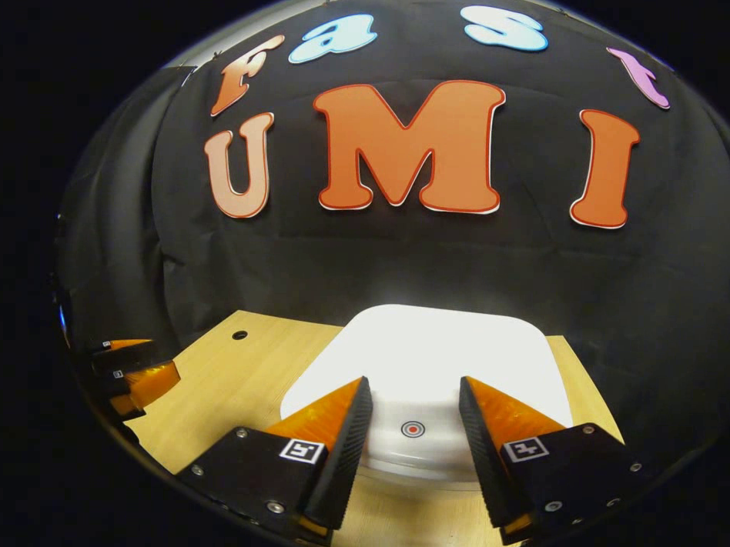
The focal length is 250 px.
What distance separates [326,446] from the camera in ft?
0.231

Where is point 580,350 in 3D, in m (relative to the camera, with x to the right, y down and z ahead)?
(0.611, 0.258, 0.475)

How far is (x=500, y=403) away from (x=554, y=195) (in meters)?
0.430

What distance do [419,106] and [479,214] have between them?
0.251 meters

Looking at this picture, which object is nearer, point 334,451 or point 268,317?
point 334,451

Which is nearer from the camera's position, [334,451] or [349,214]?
[334,451]

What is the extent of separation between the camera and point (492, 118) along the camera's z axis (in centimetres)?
29.2

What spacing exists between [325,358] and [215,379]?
1.719ft

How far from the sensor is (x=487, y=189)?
14.38 inches

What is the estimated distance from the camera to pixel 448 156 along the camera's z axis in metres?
0.354

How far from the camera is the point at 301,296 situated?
68.9 centimetres

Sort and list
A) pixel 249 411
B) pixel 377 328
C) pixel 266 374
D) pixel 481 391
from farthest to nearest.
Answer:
1. pixel 266 374
2. pixel 249 411
3. pixel 377 328
4. pixel 481 391

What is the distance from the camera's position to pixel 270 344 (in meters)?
0.657

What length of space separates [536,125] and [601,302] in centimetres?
49.2

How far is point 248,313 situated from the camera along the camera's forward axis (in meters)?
0.850

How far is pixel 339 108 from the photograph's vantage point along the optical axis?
36.6cm

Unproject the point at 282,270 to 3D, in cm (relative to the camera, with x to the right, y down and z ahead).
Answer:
(-22.8, -1.0, 65.4)

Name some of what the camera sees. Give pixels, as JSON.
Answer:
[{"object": "lid", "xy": [440, 357]}]
